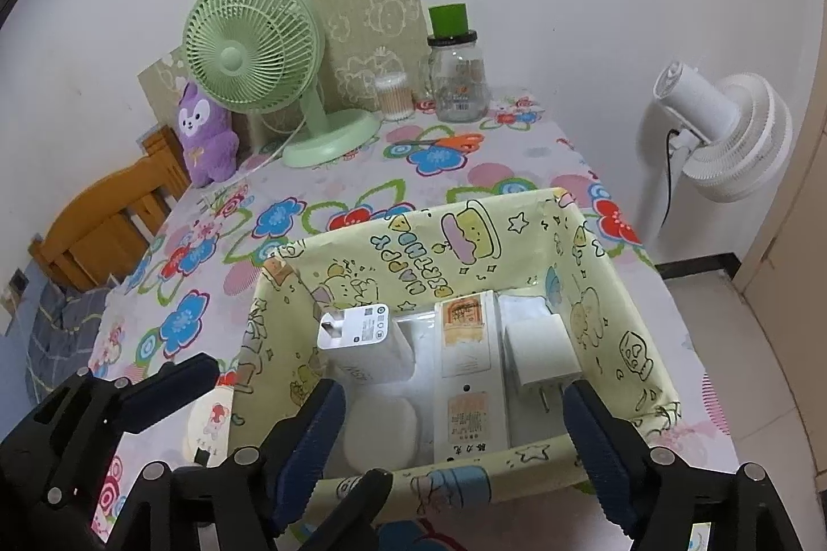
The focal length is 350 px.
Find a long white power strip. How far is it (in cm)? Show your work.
Pixel: (470, 376)
Edges: (435, 378), (502, 374)
Size in the image = √((502 - 435)² + (378 - 374)²) = 67 px
True size ≈ 4.2 cm
Depth = focal length · true size / size in the image = 350 · 4.2 / 67 = 21.9 cm
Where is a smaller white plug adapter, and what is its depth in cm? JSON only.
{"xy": [539, 353], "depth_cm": 20.8}
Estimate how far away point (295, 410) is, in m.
0.180
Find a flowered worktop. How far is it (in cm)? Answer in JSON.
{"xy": [353, 188], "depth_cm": 41.3}
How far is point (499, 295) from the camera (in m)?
0.262
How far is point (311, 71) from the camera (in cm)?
35.2
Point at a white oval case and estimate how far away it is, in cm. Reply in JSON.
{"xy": [379, 430], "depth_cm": 19.8}
